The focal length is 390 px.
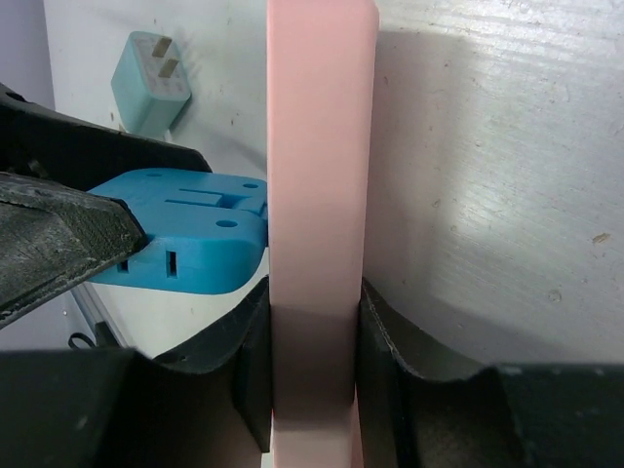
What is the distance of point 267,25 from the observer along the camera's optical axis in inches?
3.65

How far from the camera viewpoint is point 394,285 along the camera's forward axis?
0.458ft

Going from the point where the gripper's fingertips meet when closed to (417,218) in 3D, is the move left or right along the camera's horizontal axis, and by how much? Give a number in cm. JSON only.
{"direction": "right", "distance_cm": 3.4}

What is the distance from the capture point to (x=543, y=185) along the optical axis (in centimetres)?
9.8

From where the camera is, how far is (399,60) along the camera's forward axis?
12.1 centimetres

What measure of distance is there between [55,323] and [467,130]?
2.424 ft

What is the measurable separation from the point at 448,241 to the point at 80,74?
394 mm

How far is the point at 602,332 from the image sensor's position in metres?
0.10

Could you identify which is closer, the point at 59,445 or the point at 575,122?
the point at 59,445

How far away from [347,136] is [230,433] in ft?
0.24

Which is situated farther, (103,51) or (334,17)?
(103,51)

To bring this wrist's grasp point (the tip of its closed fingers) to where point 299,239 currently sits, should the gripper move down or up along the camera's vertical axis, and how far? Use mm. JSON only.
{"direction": "up", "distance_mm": 18}

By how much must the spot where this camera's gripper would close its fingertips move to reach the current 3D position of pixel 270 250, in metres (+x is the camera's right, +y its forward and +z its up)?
(-0.012, -0.042, 0.015)

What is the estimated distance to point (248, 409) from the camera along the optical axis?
0.290ft

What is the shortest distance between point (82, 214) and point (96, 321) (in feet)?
1.56

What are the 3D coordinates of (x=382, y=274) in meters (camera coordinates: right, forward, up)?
(0.023, 0.143, -0.013)

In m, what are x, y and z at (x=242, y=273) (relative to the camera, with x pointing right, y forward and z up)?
(-0.021, 0.105, -0.009)

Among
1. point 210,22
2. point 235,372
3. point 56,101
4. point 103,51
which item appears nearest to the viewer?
point 235,372

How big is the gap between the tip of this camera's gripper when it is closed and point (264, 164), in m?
0.07

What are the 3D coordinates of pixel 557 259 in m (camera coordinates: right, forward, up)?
(0.062, 0.099, -0.005)

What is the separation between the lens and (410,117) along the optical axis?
0.400ft

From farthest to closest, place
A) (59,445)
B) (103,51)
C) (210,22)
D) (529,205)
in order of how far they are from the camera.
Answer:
(103,51) → (210,22) → (529,205) → (59,445)

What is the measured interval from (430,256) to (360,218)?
3.5 cm

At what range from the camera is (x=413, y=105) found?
120 mm

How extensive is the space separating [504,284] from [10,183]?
5.08 inches

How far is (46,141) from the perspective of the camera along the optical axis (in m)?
0.15

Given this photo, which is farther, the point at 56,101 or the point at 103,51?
the point at 56,101
